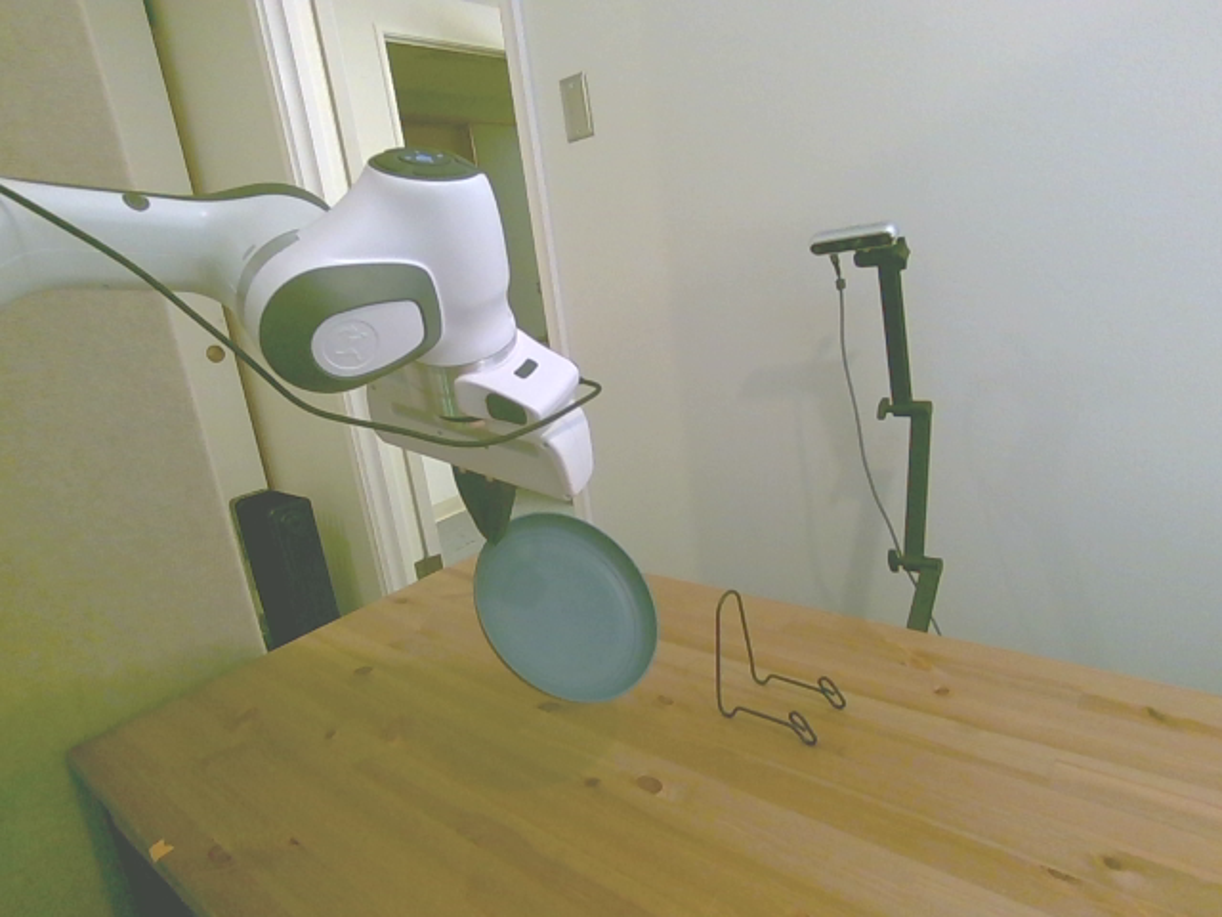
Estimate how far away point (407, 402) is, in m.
0.607
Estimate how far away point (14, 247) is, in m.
0.405
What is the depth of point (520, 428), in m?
0.553
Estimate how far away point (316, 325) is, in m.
0.435
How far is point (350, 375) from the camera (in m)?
0.465
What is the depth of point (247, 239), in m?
0.475
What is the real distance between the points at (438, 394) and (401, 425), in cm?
10.0
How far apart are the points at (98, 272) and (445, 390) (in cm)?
22.1
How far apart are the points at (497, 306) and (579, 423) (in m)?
0.108
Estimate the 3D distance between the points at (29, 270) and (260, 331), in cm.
12.7
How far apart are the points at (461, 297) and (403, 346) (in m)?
0.052
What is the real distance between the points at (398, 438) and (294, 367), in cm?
19.4
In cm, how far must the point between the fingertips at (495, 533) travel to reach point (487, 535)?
1.1
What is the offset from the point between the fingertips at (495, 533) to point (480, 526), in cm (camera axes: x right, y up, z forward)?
-1.1, 0.9, -1.7
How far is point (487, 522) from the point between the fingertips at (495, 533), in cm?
2.9
